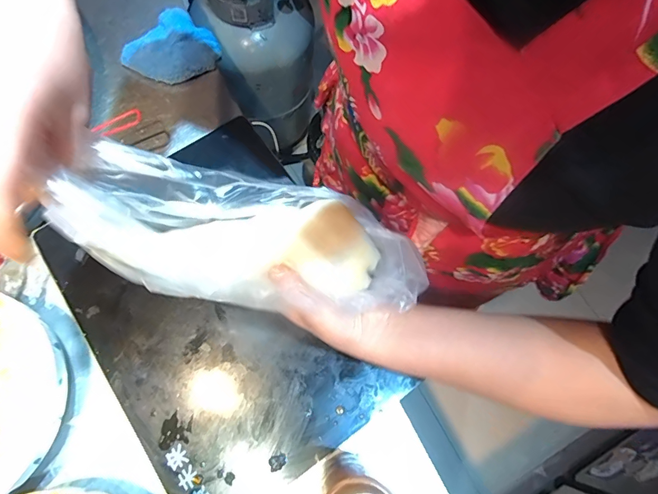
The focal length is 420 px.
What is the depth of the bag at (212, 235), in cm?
30.4
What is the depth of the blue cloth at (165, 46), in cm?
60.2
